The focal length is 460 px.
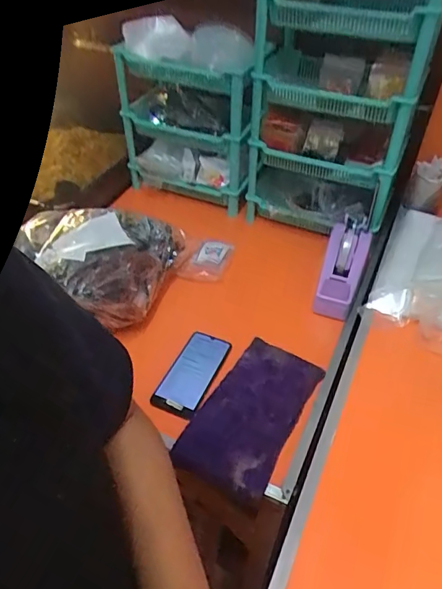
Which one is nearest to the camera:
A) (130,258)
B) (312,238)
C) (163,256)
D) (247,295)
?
(130,258)

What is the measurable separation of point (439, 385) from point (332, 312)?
22.2 cm

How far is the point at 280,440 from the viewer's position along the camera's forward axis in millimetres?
691

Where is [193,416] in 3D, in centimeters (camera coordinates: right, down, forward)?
(-4.3, 18.9, 72.0)

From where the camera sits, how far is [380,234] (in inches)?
38.13

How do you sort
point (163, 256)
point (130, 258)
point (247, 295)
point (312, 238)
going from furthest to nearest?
point (312, 238)
point (247, 295)
point (163, 256)
point (130, 258)

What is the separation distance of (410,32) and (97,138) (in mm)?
771

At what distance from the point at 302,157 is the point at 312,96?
129 millimetres

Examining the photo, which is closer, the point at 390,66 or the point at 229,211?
the point at 390,66

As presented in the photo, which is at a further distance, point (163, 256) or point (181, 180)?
point (181, 180)

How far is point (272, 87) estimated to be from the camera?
35.72 inches

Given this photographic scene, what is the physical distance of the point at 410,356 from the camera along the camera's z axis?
2.415ft

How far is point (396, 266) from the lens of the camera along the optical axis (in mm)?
820

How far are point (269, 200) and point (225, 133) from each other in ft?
0.591

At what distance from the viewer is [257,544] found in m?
0.776

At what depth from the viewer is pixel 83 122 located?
1.218 m

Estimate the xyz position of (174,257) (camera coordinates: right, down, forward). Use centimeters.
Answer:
(-9.2, -7.3, 91.5)

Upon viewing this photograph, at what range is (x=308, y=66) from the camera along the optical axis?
0.923 m

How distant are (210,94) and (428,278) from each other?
61.9 cm

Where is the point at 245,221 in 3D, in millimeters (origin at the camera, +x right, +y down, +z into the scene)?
(59, -176, 1114)

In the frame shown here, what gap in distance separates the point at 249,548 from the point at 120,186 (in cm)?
89.5

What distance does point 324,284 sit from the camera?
0.849 m

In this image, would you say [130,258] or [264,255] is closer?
[130,258]
